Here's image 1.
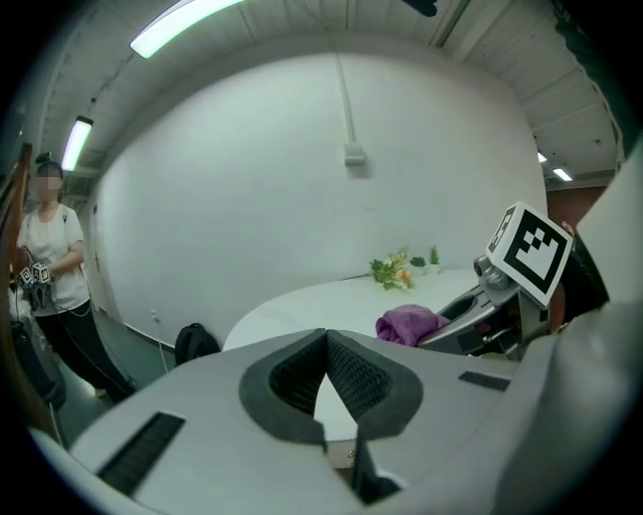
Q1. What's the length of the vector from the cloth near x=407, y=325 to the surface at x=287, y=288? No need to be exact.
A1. approximately 68 cm

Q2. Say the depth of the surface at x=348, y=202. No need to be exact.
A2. approximately 67 cm

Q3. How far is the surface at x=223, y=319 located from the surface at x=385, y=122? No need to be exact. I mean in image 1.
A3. approximately 146 cm

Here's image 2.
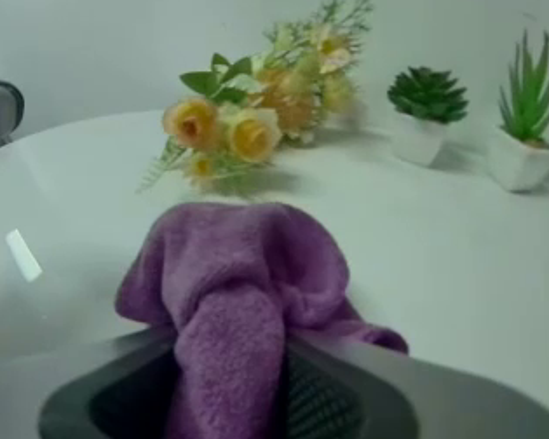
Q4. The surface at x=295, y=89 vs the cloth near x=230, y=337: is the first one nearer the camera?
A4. no

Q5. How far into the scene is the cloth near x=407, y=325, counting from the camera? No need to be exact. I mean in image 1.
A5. approximately 14 cm

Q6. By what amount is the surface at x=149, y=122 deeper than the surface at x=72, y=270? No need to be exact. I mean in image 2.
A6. approximately 22 cm

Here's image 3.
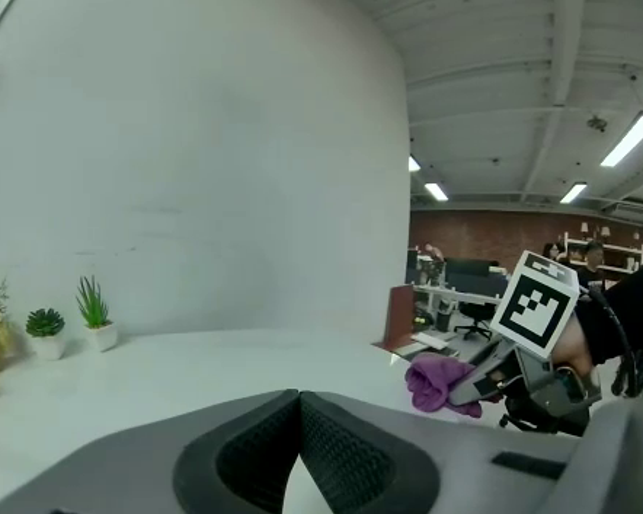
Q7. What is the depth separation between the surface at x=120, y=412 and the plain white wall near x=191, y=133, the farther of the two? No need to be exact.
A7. approximately 28 cm

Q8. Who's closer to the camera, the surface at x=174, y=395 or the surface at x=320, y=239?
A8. the surface at x=174, y=395

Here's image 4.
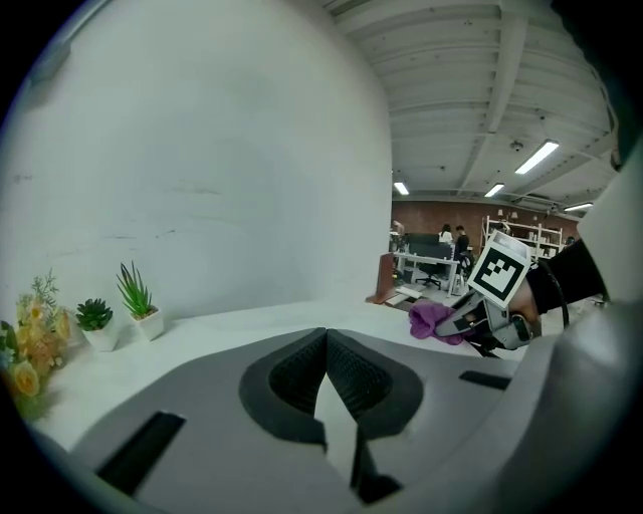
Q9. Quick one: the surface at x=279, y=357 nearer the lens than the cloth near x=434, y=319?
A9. yes

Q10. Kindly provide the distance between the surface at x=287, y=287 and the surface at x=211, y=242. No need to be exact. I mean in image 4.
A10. approximately 27 cm

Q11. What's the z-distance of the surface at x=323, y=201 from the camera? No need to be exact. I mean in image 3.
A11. approximately 79 cm

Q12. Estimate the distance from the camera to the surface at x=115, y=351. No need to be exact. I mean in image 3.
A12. approximately 27 cm

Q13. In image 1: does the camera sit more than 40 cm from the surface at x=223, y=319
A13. yes

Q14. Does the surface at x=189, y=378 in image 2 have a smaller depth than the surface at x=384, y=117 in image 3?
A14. yes

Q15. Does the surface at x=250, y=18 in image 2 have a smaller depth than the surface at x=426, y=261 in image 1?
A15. yes

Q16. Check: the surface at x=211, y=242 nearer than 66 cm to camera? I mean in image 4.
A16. yes

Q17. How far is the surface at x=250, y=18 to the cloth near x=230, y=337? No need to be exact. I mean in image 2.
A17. approximately 37 cm

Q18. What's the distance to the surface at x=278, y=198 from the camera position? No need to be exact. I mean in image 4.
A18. approximately 42 cm

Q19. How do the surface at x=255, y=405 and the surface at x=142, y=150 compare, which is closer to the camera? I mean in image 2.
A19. the surface at x=255, y=405

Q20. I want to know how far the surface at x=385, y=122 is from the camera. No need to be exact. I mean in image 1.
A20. approximately 59 cm

